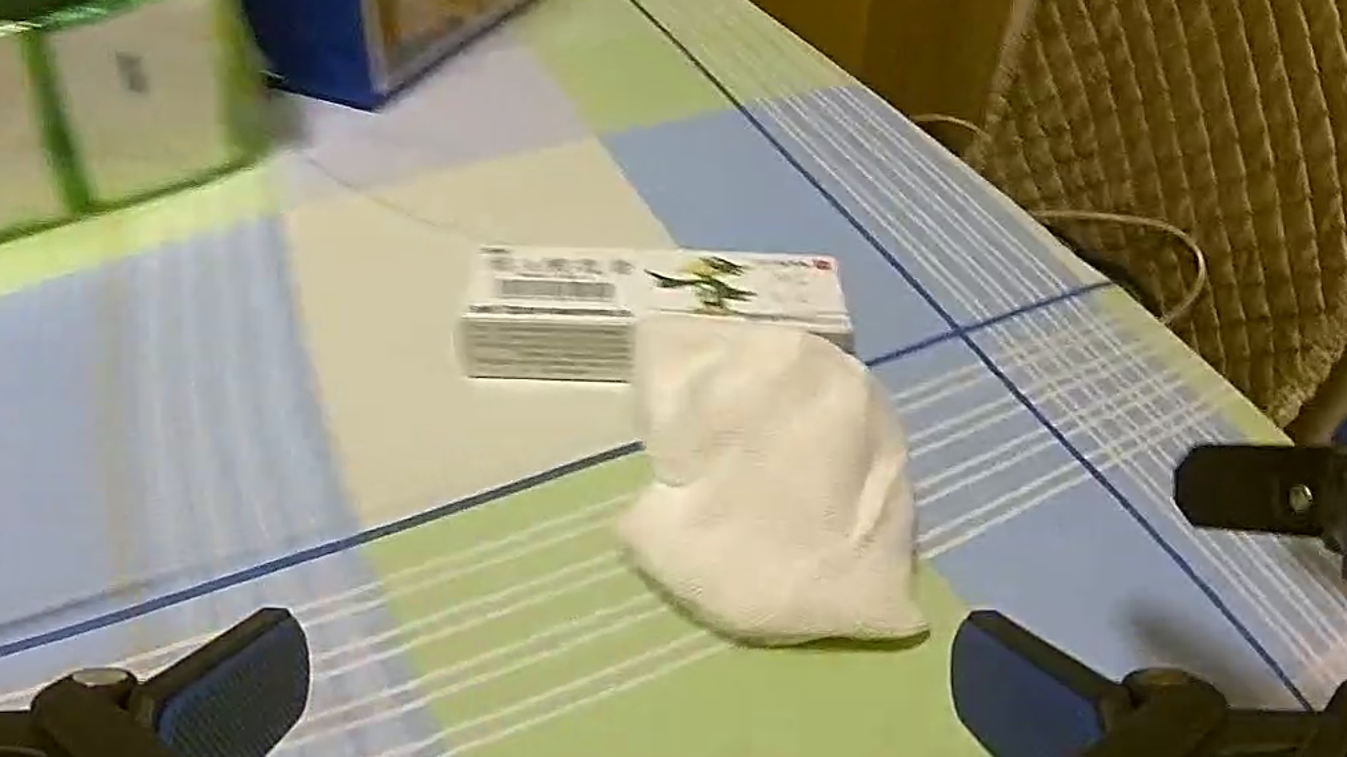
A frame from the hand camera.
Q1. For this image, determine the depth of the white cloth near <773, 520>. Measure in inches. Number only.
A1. 10.1

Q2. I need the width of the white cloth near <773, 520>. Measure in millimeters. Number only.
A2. 71

